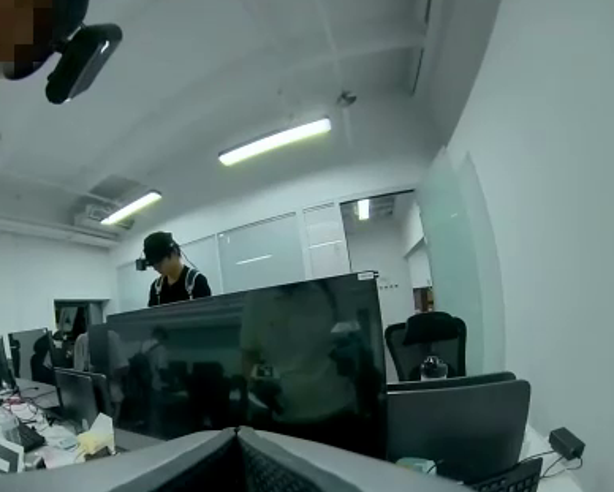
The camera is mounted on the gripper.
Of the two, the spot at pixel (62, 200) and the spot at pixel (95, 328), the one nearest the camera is the spot at pixel (95, 328).
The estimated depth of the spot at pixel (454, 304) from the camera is 2.18 m.
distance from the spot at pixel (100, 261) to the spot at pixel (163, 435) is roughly 4.61 m
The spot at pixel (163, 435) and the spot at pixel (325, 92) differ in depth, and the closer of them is the spot at pixel (163, 435).
